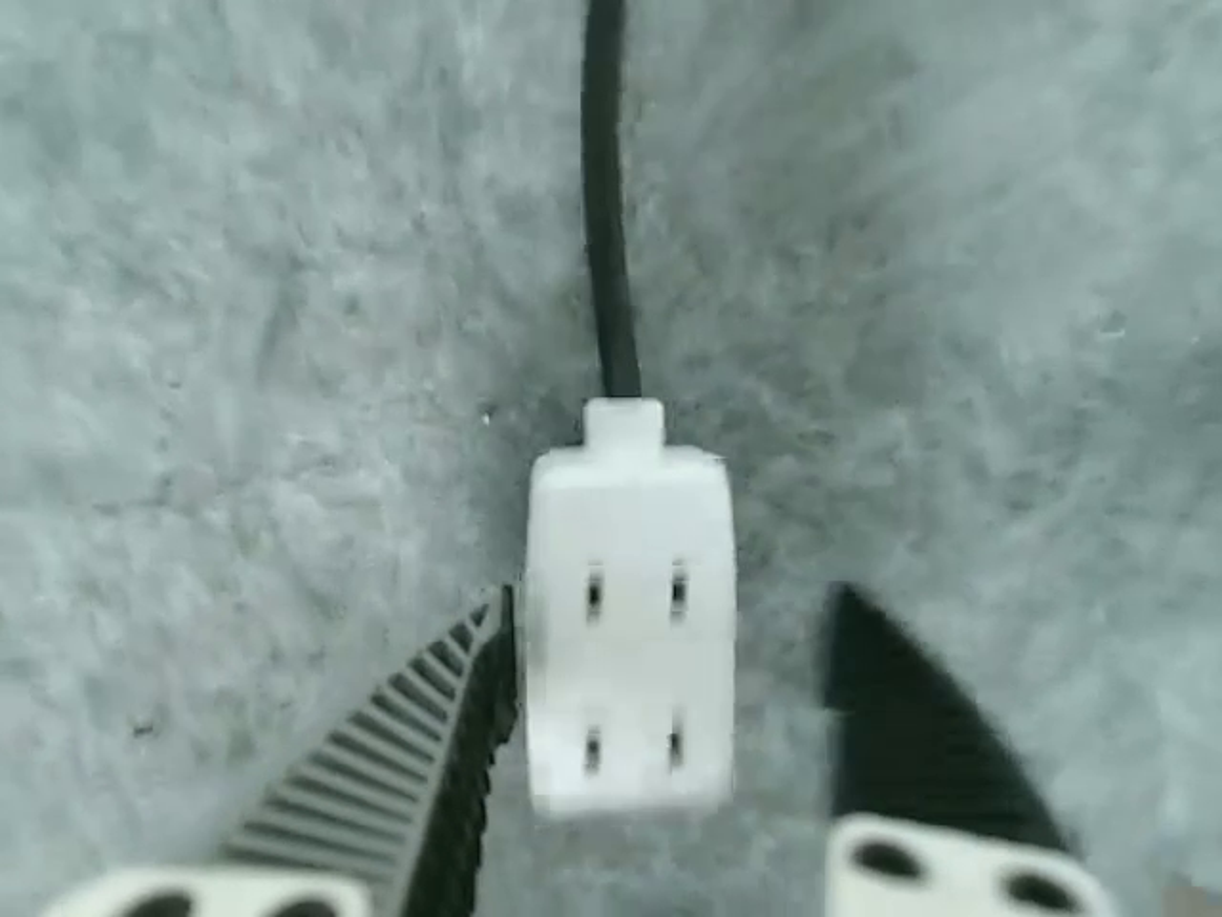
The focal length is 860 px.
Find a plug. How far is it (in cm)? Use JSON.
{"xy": [631, 602], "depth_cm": 12.1}
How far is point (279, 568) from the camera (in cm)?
13.3
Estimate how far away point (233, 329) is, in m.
0.127
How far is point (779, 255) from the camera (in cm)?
13.6
